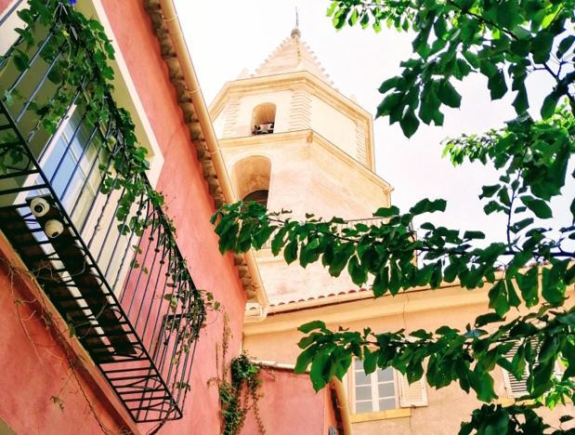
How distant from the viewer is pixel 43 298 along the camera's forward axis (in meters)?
4.35

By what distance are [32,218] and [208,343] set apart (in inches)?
158

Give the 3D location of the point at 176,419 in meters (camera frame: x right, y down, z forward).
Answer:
(-1.00, 1.83, 6.13)

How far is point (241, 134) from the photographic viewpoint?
2588cm

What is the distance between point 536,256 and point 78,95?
3182 millimetres

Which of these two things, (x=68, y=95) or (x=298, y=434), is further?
(x=298, y=434)

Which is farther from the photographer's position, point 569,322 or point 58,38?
point 58,38

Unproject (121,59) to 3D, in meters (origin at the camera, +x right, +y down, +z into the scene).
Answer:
(-1.47, -1.40, 6.00)

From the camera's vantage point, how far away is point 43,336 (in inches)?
173

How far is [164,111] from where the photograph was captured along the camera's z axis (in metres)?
7.07

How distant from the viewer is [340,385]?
9055mm

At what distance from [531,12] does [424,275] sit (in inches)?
66.1

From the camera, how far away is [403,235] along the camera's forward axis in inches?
172

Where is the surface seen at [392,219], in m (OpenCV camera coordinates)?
(0.69, 0.02, 4.47)

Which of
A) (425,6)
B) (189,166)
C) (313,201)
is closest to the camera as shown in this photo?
(425,6)

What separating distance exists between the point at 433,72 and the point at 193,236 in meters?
4.36

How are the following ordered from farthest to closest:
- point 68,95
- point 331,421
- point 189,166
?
1. point 331,421
2. point 189,166
3. point 68,95

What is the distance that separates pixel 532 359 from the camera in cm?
364

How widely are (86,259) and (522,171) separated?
285 centimetres

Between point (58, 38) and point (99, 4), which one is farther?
point (99, 4)

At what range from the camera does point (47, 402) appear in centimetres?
441

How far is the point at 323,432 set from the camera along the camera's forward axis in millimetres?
8289

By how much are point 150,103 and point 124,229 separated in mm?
1873
